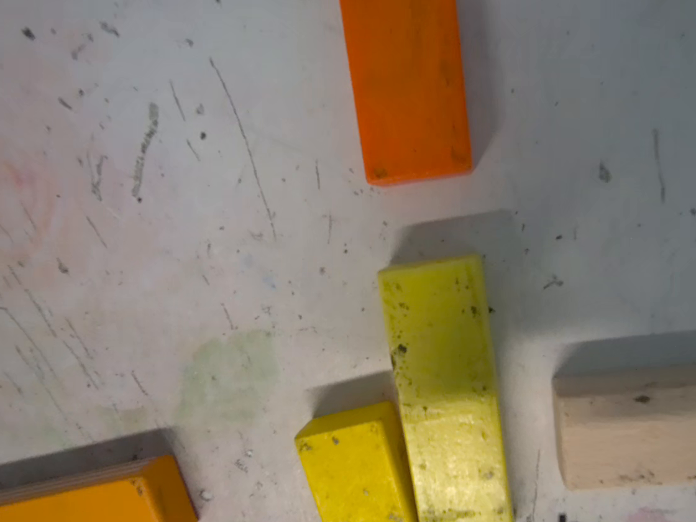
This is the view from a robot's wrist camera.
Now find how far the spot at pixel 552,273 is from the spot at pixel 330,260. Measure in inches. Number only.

2.7

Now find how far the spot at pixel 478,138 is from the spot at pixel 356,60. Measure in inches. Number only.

1.5

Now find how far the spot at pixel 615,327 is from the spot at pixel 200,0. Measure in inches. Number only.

6.0

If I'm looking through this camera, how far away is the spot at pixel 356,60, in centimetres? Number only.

11.4

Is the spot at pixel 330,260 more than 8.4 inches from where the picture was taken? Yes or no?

No

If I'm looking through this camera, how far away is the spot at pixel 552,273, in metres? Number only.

0.115

